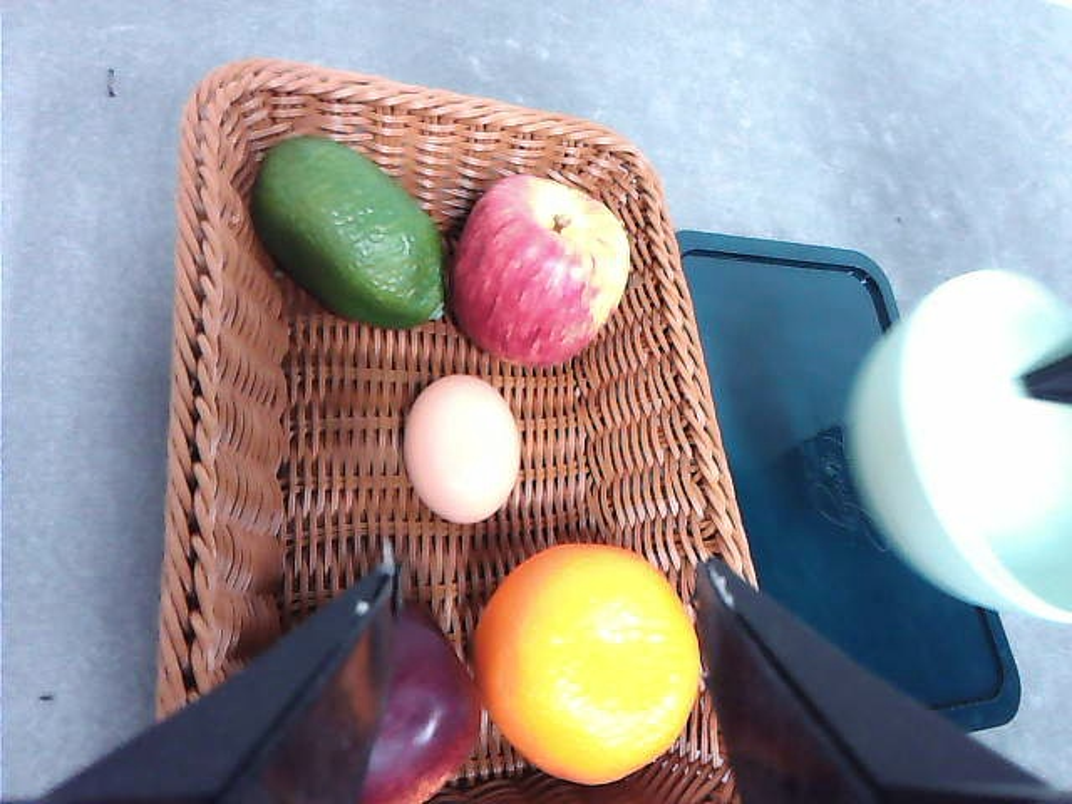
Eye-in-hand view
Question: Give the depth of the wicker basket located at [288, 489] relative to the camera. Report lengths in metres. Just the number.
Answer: 0.288

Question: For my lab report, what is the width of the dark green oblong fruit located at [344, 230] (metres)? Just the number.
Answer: 0.054

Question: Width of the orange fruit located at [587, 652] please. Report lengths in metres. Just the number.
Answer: 0.074

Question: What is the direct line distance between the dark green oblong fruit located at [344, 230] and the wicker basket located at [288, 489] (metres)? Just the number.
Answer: 0.099

